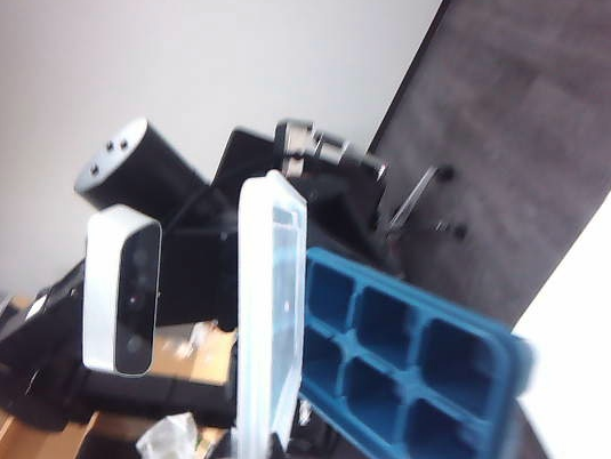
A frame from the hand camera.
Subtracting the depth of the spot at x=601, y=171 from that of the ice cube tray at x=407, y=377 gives -1.3 m.
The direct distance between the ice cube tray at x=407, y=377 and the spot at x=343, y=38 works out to 3.0 m.
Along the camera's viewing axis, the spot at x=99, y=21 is 2.8 m out.
